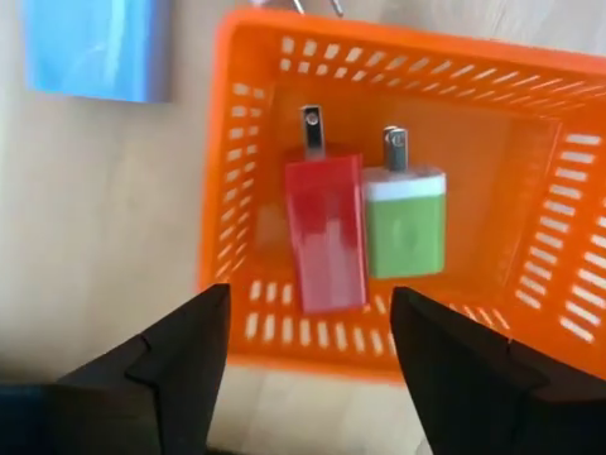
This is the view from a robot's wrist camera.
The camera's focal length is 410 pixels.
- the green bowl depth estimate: Not in this picture
- red charger position in the image: column 323, row 230
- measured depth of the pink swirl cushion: Pink swirl cushion not found
